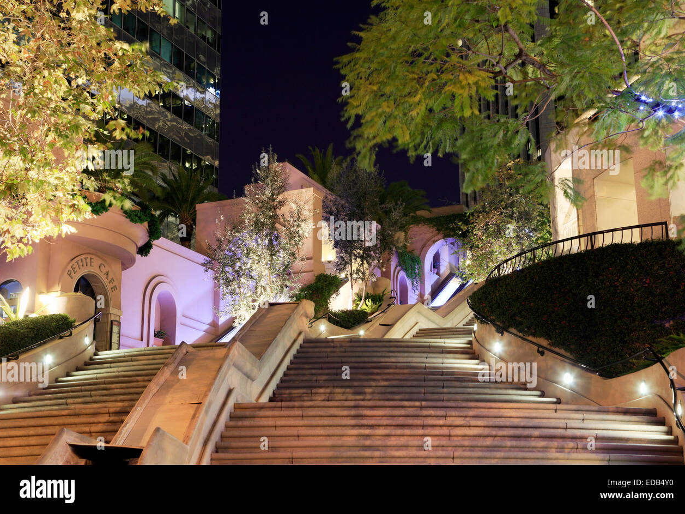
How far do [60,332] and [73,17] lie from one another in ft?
24.2

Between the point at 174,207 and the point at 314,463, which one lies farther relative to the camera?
the point at 174,207

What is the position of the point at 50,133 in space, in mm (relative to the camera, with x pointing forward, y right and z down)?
(10843, -4852, -2050)

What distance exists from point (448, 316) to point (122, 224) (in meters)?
12.4

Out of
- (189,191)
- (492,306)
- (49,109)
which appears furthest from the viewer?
(189,191)

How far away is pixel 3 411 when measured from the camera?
12.8 metres

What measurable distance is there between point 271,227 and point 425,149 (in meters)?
15.1

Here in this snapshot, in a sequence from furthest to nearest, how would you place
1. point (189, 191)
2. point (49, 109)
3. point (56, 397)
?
point (189, 191) → point (56, 397) → point (49, 109)

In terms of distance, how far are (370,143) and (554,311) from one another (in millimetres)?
6556

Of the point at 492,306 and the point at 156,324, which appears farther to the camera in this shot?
the point at 156,324

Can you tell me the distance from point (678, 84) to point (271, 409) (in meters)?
7.76

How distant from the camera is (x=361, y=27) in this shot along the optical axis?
10.5m

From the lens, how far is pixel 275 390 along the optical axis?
42.5ft

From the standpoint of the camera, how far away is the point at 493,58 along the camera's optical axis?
9658mm

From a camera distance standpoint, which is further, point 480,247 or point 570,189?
point 480,247

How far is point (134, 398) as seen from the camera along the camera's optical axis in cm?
1173

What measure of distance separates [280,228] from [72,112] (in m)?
16.2

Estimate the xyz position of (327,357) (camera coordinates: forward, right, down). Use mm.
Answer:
(14580, -330, 2263)

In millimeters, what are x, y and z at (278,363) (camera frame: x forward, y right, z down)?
(13751, -1348, 2260)

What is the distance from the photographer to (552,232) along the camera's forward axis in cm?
2205

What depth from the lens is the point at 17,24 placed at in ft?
35.0

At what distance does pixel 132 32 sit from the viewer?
37.8m

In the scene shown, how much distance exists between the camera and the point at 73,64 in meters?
10.5
